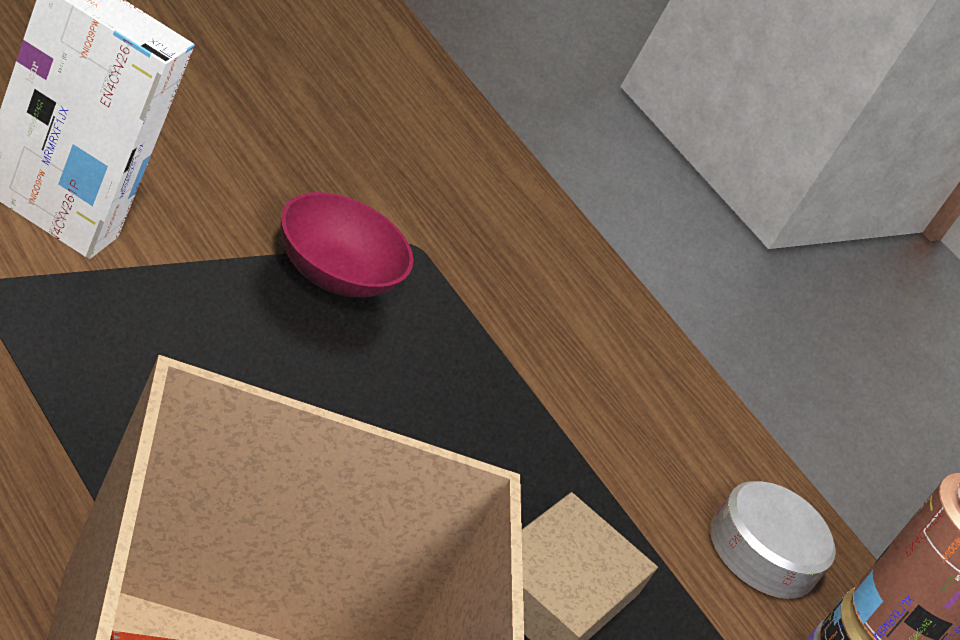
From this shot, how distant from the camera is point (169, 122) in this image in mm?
1372

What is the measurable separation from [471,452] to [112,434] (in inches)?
10.05

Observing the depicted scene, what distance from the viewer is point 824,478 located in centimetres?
280.7

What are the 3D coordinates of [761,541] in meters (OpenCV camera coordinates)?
(0.193, 0.151, 1.235)

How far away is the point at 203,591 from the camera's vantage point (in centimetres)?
100.4

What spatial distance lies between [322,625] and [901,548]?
369 millimetres

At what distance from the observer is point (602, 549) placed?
1165mm

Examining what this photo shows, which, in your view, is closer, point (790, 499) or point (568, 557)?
point (568, 557)

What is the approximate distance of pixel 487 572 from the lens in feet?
3.06

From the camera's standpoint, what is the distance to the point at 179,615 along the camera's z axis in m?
1.01

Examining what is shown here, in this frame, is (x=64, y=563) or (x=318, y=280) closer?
(x=64, y=563)

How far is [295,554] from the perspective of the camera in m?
0.99

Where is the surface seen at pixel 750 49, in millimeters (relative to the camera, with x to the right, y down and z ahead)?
(488, -488, 3258)

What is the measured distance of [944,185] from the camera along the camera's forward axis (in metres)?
3.49

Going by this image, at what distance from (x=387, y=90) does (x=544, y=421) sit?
1.283ft

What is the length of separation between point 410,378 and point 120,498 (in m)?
0.43

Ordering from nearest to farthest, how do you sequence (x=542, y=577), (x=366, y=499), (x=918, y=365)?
(x=366, y=499) → (x=542, y=577) → (x=918, y=365)
